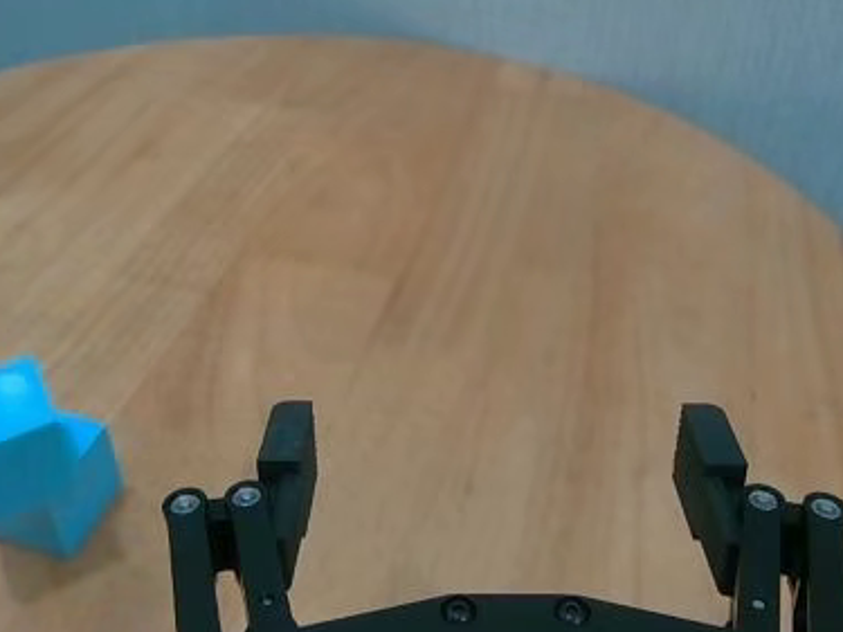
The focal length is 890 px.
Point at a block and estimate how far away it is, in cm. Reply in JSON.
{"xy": [57, 527], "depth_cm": 26.6}
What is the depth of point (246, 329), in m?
0.364
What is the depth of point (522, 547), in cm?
28.2
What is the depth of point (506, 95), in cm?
54.2
